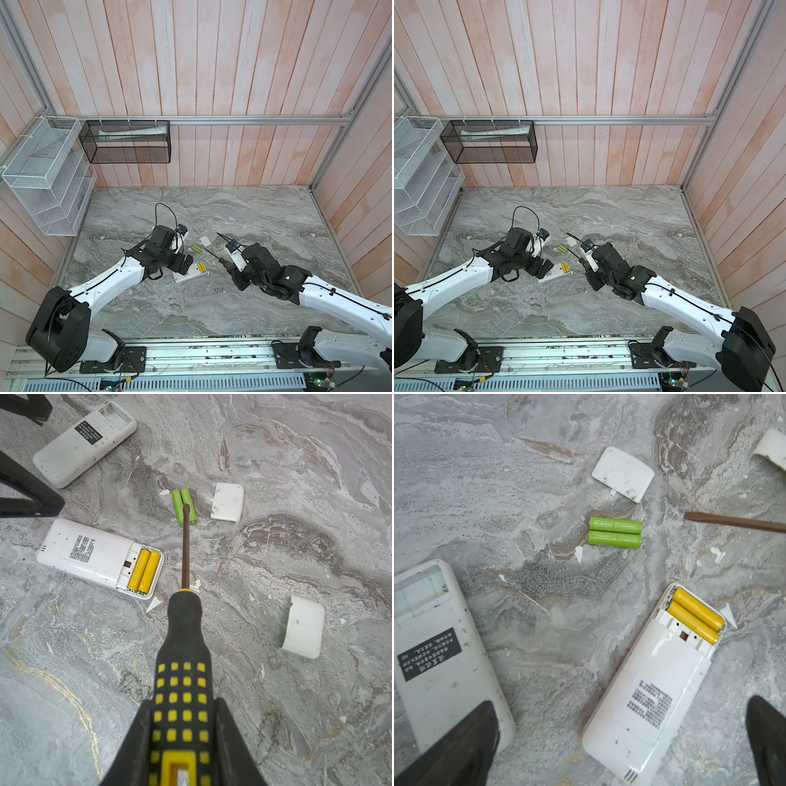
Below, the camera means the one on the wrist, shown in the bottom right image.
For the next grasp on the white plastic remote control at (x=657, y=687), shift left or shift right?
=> right
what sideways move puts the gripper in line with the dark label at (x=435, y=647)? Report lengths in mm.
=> 121 mm to the left
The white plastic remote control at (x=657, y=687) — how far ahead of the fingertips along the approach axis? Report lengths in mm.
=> 60 mm
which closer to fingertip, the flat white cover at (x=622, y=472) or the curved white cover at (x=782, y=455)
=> the flat white cover
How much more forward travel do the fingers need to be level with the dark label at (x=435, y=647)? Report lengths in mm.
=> 68 mm
